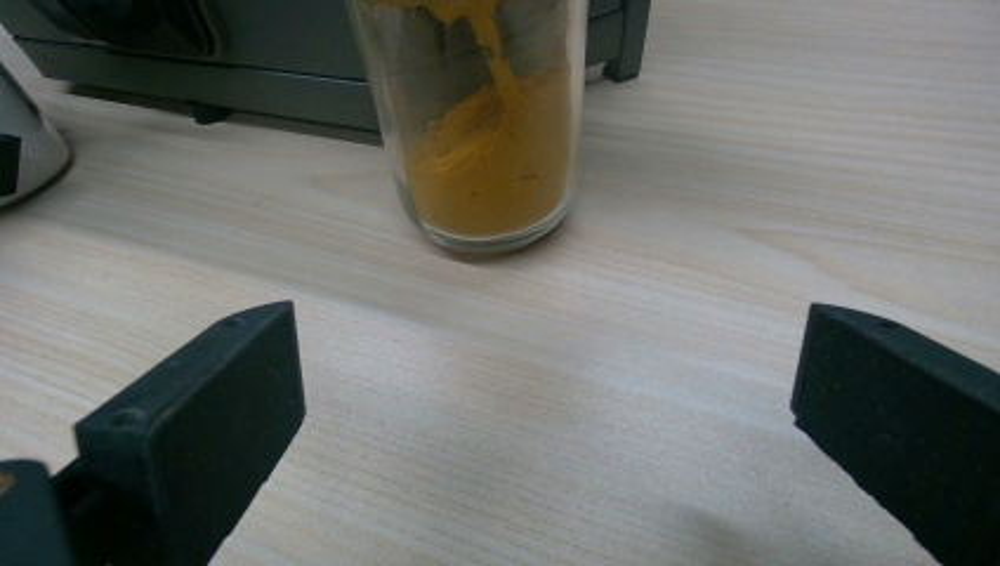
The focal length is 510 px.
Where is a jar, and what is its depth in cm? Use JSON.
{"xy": [472, 62], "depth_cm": 11.9}
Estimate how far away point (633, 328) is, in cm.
14.2
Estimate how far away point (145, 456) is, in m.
0.05
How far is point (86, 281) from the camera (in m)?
0.17
